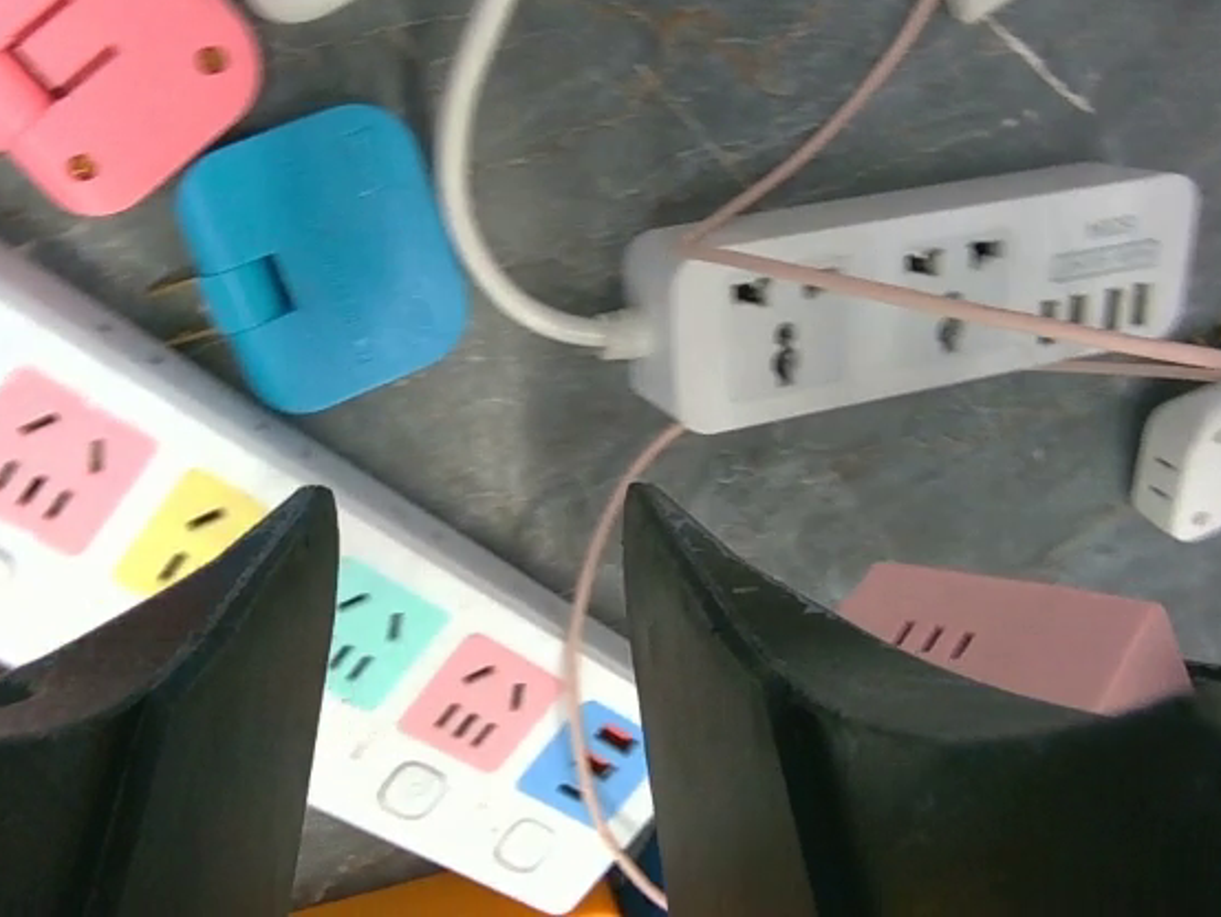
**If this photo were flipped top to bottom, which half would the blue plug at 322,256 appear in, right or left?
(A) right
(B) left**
B

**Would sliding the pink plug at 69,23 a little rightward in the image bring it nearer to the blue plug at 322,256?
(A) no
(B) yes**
B

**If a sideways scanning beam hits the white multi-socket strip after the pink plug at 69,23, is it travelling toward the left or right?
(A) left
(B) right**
B

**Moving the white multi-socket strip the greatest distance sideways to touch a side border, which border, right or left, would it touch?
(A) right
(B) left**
B

